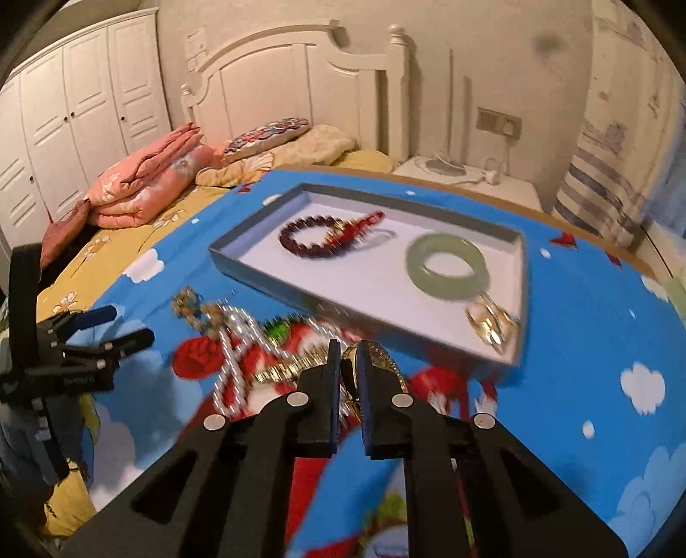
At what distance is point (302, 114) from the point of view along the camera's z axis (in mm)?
1045

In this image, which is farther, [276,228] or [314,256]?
[276,228]

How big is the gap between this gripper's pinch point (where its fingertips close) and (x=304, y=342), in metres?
0.077

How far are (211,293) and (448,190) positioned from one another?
1.155 ft

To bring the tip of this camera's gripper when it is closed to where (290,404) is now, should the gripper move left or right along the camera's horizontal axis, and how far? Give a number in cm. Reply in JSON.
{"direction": "left", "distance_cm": 1.7}

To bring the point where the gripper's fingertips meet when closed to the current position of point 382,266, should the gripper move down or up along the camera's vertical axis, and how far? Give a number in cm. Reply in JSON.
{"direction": "up", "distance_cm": 5.3}

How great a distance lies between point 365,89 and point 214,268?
962 mm

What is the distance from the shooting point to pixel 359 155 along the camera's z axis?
3.104 feet

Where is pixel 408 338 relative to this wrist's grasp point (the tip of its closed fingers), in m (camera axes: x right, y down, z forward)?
(0.040, -0.001, 0.038)

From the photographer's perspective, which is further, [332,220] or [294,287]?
[332,220]

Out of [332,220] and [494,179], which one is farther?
[494,179]

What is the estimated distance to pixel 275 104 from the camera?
1063 millimetres

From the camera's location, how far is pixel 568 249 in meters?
0.256

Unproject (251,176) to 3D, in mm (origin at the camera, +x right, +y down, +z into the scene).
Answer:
(-327, -372, 827)

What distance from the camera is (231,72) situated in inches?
39.67

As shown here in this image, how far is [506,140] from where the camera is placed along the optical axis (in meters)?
0.740

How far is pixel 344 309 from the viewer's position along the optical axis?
18.3 cm

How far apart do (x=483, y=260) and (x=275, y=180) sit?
37.3 cm

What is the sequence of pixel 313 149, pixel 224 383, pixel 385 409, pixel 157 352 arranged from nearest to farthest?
pixel 385 409 < pixel 224 383 < pixel 157 352 < pixel 313 149

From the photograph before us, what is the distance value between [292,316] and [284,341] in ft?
0.077

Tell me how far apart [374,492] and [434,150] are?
109.3 cm

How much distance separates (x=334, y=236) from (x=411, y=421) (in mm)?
229

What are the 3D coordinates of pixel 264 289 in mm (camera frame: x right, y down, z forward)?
(-72, 5, 231)

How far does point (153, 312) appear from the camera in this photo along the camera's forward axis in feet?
0.757

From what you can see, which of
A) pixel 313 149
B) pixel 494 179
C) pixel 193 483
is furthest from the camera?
pixel 313 149

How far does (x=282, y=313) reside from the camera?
22.1cm

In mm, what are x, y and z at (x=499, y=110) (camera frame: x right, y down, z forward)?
(557, -625, 679)
